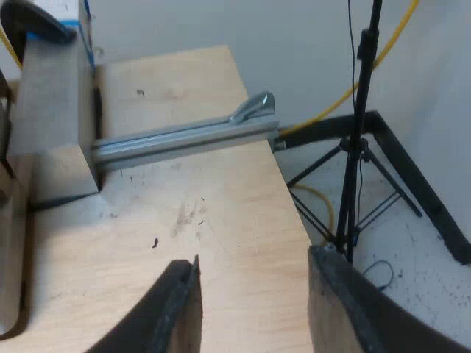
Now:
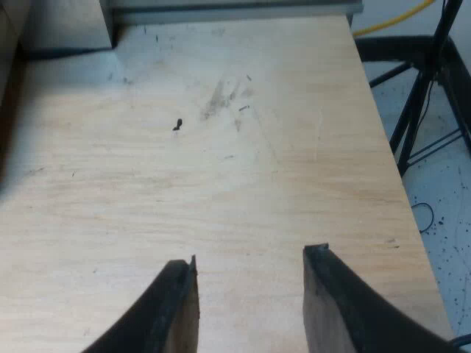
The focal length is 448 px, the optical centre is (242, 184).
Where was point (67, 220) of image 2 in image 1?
[84, 329]
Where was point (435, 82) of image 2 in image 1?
[362, 160]
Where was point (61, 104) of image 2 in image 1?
[66, 241]
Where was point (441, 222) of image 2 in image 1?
[400, 275]
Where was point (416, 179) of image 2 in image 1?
[371, 240]
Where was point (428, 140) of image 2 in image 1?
[375, 203]
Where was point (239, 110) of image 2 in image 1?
[198, 225]
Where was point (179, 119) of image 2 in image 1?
[156, 238]
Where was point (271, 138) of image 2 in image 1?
[224, 242]
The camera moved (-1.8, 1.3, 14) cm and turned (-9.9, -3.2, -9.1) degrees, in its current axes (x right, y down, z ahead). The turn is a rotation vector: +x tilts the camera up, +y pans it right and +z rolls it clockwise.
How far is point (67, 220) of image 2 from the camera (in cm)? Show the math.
In image 1: (84, 329)
Lens distortion: small
Corrected for the turn = (84, 329) rotated by (9.9, 3.2, 9.1) degrees = (103, 223)
Disparity in x = 103 - 67 = 36 px
Pixels from centre = 103 - 242 = -139 px
Depth = (focal length × move right - pixels from centre × move ahead) / disparity = (448 × (-1.8) - (-139) × 14) / 36 = (-806.4 - (-1946)) / 36 = 1139.6 / 36 = 31.7 cm
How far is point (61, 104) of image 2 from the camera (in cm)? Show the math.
In image 1: (66, 241)
Lens distortion: small
Corrected for the turn = (66, 241) rotated by (9.9, 3.2, 9.1) degrees = (94, 137)
Disparity in x = 94 - 61 = 33 px
Pixels from centre = 94 - 242 = -148 px
Depth = (focal length × move right - pixels from centre × move ahead) / disparity = (448 × (-1.8) - (-148) × 14) / 33 = (-806.4 - (-2072)) / 33 = 1265.6 / 33 = 38.4 cm
